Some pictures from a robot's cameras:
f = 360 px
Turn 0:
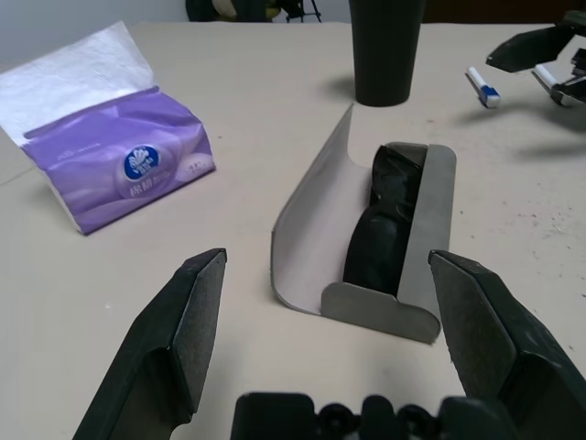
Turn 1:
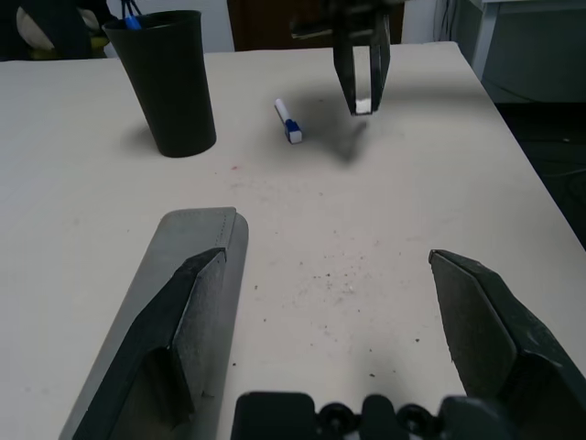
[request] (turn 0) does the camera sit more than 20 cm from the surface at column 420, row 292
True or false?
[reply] False.
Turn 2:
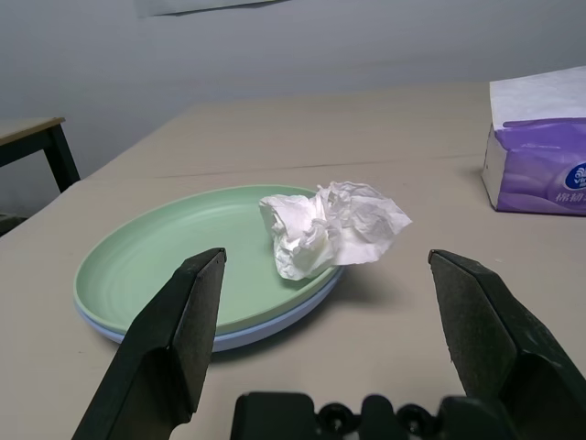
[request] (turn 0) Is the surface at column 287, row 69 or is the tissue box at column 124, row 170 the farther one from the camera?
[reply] The surface at column 287, row 69.
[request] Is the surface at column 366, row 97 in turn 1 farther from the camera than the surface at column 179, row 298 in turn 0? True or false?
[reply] True.
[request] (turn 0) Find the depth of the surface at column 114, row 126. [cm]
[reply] 24.6 cm.
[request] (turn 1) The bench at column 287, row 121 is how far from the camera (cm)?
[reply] 37.4 cm.
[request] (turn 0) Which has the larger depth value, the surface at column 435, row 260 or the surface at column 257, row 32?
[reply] The surface at column 257, row 32.
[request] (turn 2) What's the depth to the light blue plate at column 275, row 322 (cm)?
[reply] 18.5 cm.
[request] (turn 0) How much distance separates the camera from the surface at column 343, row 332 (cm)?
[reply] 18.1 cm.
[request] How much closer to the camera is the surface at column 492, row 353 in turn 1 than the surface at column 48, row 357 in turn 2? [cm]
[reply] 13.2 cm.
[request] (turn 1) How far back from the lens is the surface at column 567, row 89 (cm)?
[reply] 168.8 cm.
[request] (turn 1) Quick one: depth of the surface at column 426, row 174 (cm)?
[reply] 30.2 cm.
